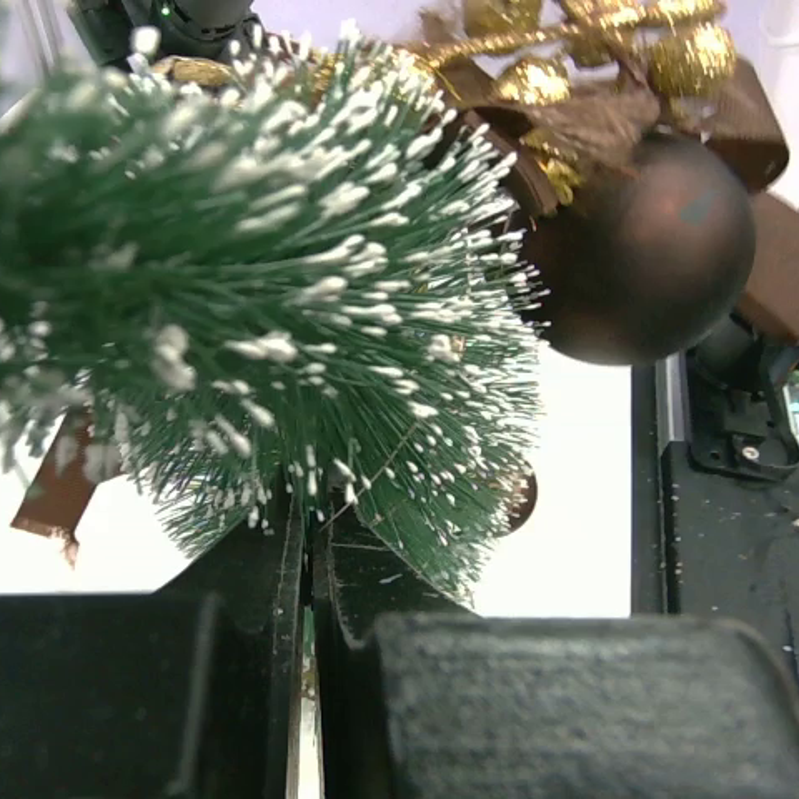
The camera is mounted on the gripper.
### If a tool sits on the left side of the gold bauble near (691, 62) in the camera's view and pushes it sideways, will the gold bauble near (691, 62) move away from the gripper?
yes

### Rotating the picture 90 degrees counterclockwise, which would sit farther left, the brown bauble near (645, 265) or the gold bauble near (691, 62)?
the gold bauble

